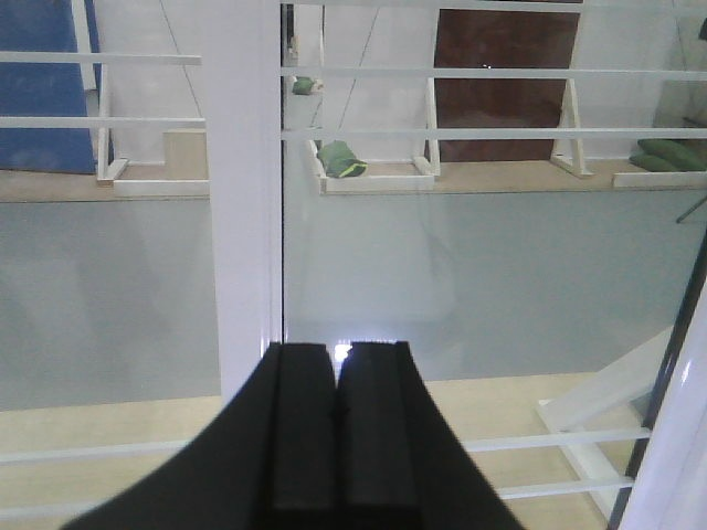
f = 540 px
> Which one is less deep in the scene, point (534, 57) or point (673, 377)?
point (534, 57)
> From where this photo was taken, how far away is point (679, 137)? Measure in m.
0.669
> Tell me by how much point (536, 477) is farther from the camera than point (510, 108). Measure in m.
0.283
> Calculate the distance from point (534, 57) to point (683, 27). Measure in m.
0.181
